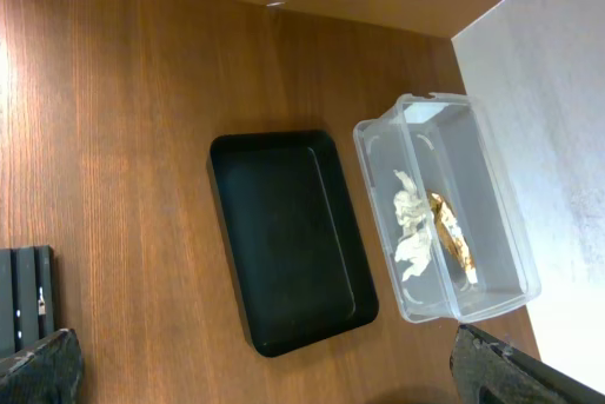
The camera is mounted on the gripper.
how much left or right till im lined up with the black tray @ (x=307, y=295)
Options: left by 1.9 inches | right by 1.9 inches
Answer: right by 1.9 inches
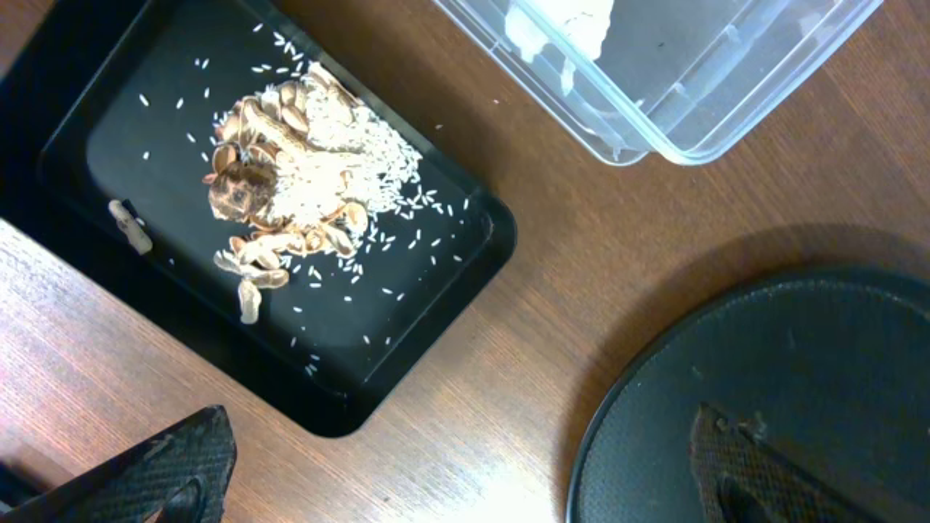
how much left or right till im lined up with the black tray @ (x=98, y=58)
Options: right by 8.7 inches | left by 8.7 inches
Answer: left by 8.7 inches
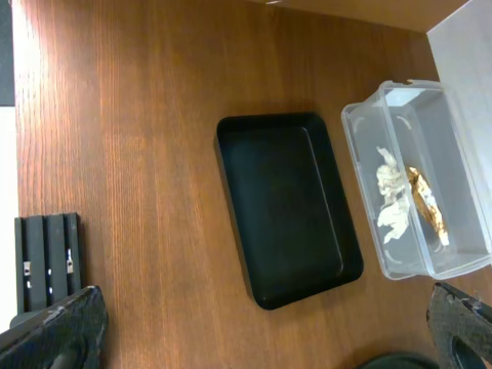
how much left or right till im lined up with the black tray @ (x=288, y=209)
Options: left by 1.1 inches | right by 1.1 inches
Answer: right by 1.1 inches
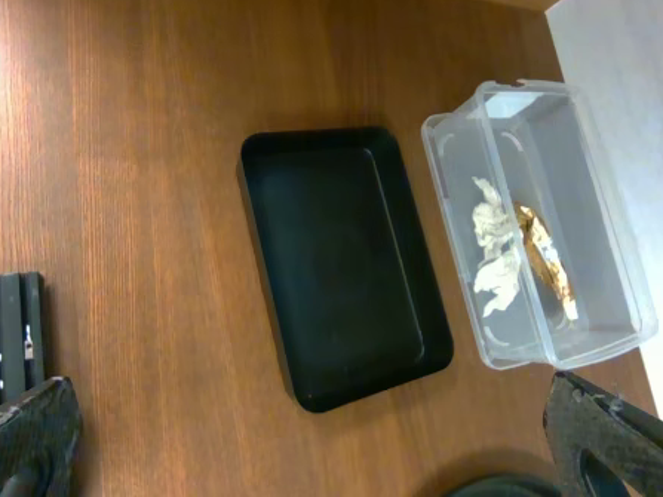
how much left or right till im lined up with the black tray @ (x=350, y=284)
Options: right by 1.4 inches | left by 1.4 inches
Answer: right by 1.4 inches
